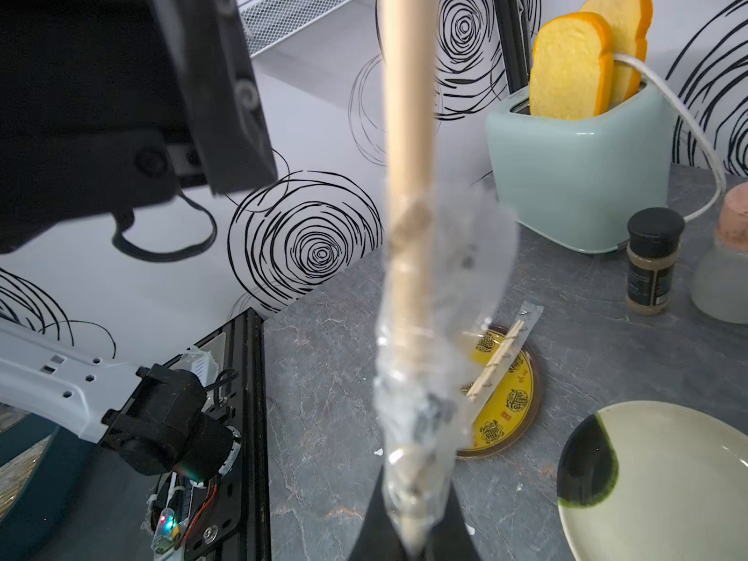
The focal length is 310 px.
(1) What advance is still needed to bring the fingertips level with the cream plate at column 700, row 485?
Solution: 8.1 cm.
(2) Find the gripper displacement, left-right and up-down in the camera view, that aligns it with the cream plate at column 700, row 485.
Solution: Right: 21.0 cm, down: 14.0 cm.
